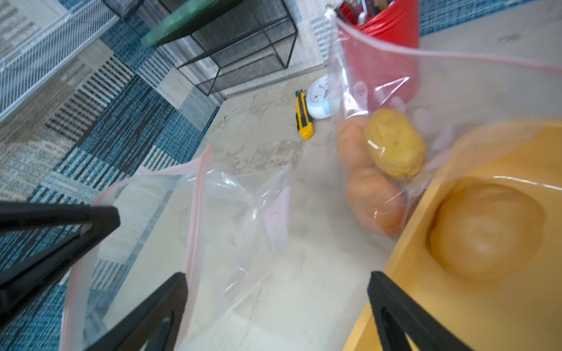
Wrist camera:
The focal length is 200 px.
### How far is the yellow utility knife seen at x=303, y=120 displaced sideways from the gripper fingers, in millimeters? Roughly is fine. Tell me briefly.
About 53 mm to the right.

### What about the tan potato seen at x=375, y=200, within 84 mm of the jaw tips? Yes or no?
No

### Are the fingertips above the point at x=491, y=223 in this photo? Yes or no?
No.

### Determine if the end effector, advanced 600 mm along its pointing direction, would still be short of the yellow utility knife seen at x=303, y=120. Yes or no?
No

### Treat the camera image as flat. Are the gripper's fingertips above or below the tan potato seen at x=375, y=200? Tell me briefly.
The gripper's fingertips appear below the tan potato seen at x=375, y=200 in the camera image.

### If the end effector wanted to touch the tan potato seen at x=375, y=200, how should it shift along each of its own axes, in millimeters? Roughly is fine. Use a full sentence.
Go 112 mm to the right, 40 mm down and 131 mm forward.

